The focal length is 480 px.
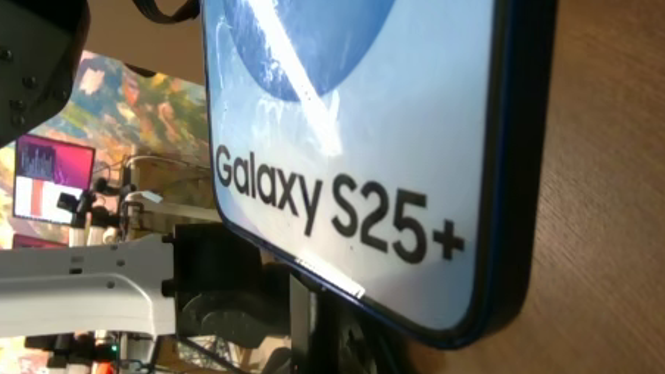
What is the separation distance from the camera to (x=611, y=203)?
25.2 cm

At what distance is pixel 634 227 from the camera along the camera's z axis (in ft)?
0.79

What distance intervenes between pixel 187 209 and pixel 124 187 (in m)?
0.32

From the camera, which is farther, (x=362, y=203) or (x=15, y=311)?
(x=15, y=311)

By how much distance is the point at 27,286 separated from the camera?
316mm

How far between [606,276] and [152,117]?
94.41 inches

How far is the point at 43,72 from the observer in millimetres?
201

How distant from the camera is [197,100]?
2.41 metres

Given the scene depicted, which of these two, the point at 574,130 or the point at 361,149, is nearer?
the point at 361,149

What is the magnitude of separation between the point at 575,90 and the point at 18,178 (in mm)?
2518

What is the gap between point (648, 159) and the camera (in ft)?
0.79

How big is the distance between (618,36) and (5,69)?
306mm

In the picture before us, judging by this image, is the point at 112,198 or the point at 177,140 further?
the point at 177,140

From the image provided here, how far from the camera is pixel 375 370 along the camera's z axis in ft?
1.17

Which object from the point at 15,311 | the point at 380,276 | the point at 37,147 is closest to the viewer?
the point at 380,276

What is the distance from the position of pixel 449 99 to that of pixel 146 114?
2514 millimetres

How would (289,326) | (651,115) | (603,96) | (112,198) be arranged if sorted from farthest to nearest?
(112,198)
(289,326)
(603,96)
(651,115)

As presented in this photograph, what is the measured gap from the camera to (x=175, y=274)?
34.3 centimetres

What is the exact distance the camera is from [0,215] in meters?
2.34

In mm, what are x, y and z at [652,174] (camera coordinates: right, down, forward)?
(159, -6, 238)

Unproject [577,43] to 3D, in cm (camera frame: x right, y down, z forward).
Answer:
(14.7, -8.6, 28.9)

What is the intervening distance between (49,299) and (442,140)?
0.34m

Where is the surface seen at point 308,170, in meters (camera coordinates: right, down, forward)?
(-0.004, -0.003, 0.079)
